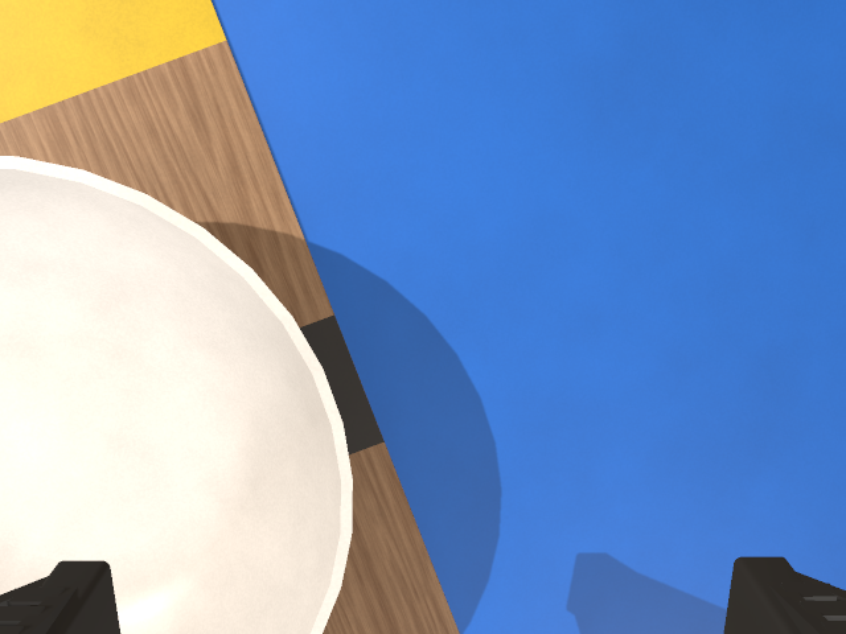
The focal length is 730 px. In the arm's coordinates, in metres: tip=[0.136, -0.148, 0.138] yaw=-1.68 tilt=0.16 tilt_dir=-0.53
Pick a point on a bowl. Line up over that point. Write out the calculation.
Bowl: pixel (160, 416)
Where the gripper would land: (398, 409)
Gap right in the image ≈ -0.073 m
Gap up in the image ≈ 0.001 m
Image right, in the arm's axes = (cos(yaw), sin(yaw)) = (cos(-1.68), sin(-1.68)) = (-0.109, -0.994)
Image up, in the arm's axes = (-sin(yaw), cos(yaw)) = (0.994, -0.109)
Move = gap right × image right + gap up × image up = -0.073 × (-0.109, -0.994) + 0.001 × (0.994, -0.109) = (0.009, 0.072) m
Goal = tip + move = (0.136, -0.148) + (0.009, 0.072) = (0.145, -0.076) m
Length of the move = √(0.009² + 0.072²) = 0.073 m
Lined up to begin with (within 0.02 m)? 0.073 ≥ 0.02, so no
